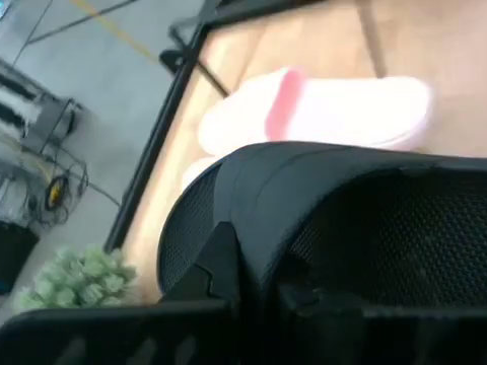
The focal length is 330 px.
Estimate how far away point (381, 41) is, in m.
0.428
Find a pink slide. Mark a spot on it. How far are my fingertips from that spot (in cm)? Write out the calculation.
Where the fingertips would meet: pixel (248, 243), depth ≈ 11.0 cm
Pink slide: pixel (286, 106), depth ≈ 34.8 cm
Forward = object depth − fingertip depth = 34.8 − 11.0 = 23.8 cm
Right of the fingertips ≈ 6.3 cm
Down from the fingertips ≈ -10.3 cm
Straight-line distance = √(forward² + right² + down²) = √(23.8² + 6.3² + (-10.3)²) = 26.7 cm
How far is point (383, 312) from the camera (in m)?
0.036
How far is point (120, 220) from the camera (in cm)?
54.5
